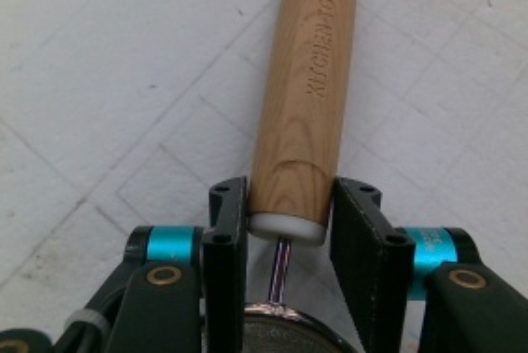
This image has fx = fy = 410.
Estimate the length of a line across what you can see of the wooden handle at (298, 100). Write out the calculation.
Actual size: about 1.9 cm
Endpoints: (266, 96), (344, 107)
Size in pixels = sqrt((344 - 266)^2 + (107 - 96)^2) = 79 px
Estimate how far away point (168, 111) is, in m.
0.127
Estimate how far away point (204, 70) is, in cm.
13.0
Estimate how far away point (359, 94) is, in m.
0.126
